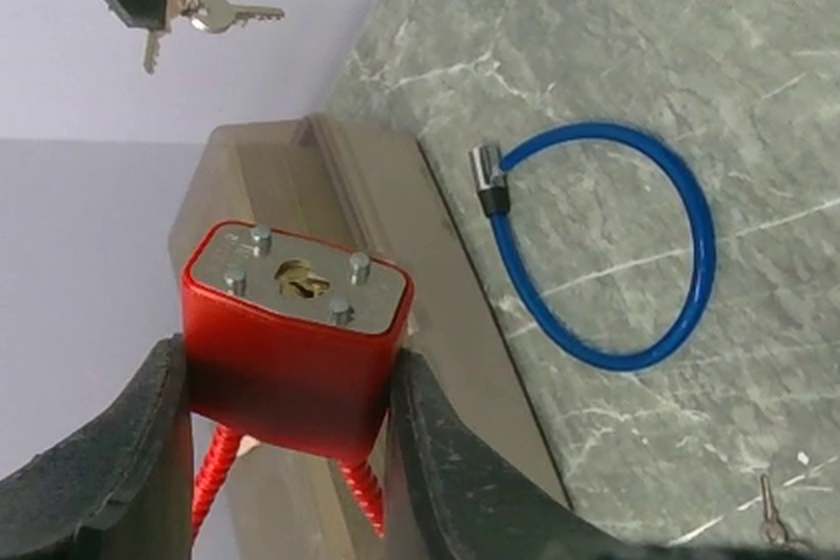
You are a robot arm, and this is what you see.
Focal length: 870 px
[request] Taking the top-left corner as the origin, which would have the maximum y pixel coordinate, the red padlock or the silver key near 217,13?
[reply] The red padlock
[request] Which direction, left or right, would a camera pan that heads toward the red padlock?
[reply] Left
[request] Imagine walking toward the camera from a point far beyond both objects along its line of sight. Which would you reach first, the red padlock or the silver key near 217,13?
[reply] The silver key
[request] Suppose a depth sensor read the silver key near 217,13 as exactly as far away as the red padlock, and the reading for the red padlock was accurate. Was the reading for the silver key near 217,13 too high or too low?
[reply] Too low
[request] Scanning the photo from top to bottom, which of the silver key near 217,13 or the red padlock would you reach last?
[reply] The red padlock
